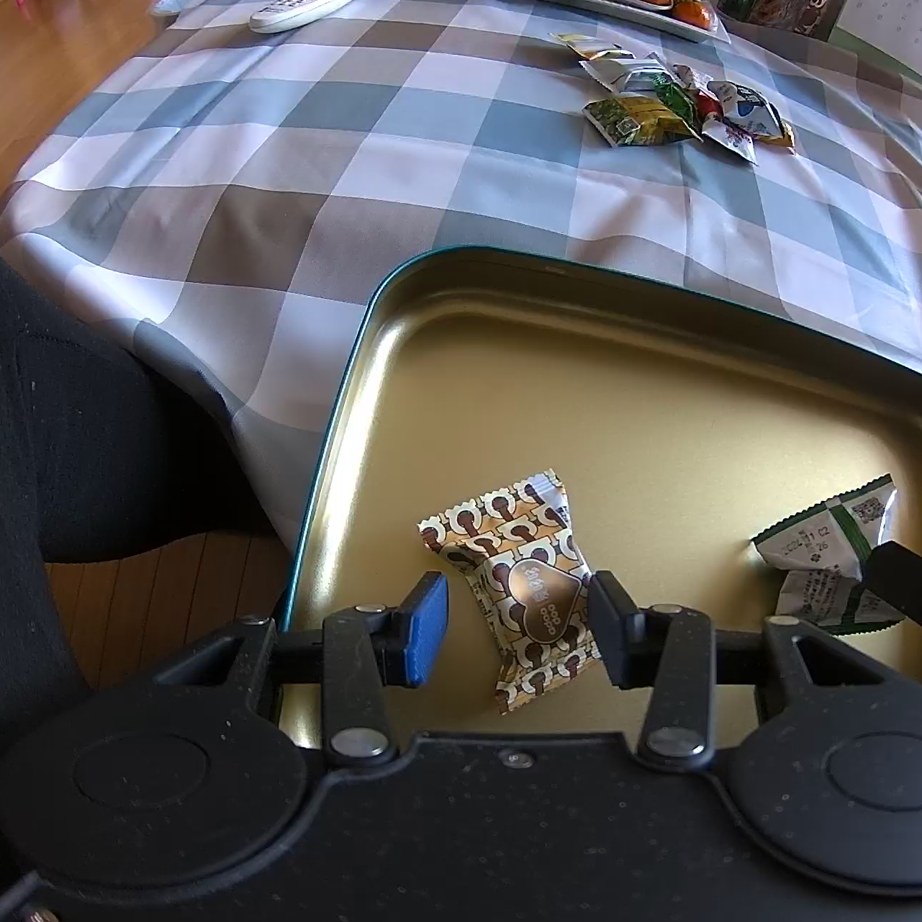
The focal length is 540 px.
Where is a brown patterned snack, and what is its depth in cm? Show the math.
Location: (509, 537)
Edge pixels: (484, 494), (569, 679)
Size in the image = √((569 - 484)² + (679 - 494)²) = 204 px
Real size ≈ 6.4 cm
Distance = focal length × real size / size in the image = 540 × 6.4 / 204 = 16.9 cm
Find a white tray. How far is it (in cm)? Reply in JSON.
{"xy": [601, 4], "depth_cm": 37.7}
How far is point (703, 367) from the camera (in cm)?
22.4
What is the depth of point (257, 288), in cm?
22.7
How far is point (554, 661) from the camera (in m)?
0.15
